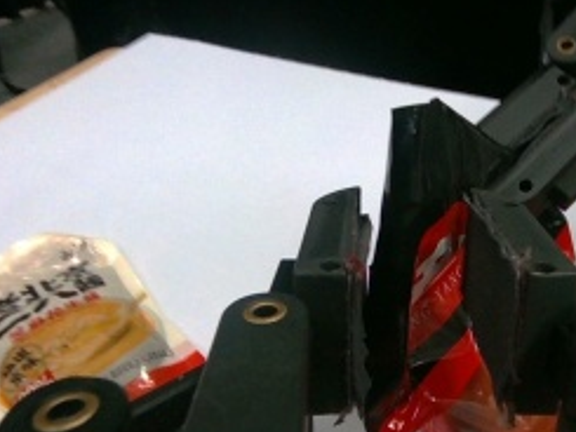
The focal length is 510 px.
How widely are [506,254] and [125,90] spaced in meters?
0.512

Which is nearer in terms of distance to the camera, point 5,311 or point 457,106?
point 5,311

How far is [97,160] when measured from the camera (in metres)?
0.439

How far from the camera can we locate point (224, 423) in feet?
0.175

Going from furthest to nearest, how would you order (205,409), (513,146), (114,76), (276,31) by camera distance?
(276,31) > (114,76) > (513,146) > (205,409)

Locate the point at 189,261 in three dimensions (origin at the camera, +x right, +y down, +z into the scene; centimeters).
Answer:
(-6.2, 3.0, 34.6)

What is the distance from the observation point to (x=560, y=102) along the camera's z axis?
0.376 ft

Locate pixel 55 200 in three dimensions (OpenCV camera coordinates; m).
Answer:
(-0.168, -0.011, 0.404)

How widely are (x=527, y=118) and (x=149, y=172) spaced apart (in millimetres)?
349

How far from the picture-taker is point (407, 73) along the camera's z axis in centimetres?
117.6

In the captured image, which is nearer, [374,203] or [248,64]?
[374,203]

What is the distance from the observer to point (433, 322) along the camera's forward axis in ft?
0.360

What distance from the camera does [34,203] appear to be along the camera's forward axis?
0.403 metres

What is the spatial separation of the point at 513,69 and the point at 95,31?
113.1 cm

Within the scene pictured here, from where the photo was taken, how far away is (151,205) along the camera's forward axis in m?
0.392

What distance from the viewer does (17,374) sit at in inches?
10.84

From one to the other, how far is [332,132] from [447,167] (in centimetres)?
36.3

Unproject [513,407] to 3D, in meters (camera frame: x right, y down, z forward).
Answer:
(0.034, 0.029, 0.072)

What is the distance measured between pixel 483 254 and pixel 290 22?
1.283 meters

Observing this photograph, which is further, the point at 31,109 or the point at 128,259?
the point at 31,109

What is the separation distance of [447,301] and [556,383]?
4.3 cm

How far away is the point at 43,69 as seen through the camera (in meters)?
2.033

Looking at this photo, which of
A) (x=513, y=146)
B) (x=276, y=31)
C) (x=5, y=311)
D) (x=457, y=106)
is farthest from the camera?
(x=276, y=31)
